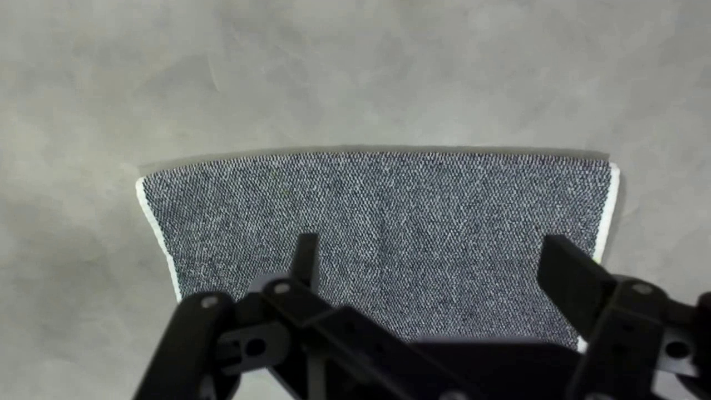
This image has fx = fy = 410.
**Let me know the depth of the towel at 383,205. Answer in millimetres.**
378

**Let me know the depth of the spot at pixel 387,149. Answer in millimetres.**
373

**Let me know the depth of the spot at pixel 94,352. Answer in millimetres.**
487

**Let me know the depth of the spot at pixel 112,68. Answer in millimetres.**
365

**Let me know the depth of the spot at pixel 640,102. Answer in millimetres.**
342

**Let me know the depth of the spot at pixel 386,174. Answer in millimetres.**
369

